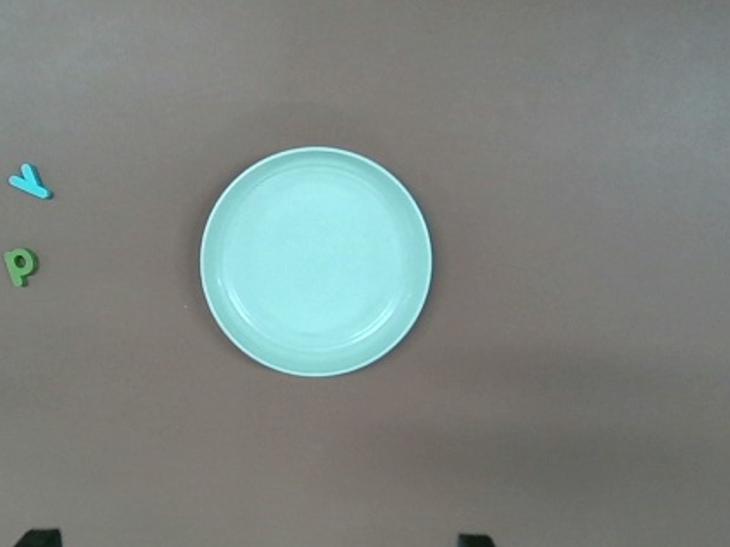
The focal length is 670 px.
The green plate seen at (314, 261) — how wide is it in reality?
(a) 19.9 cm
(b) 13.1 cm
(a)
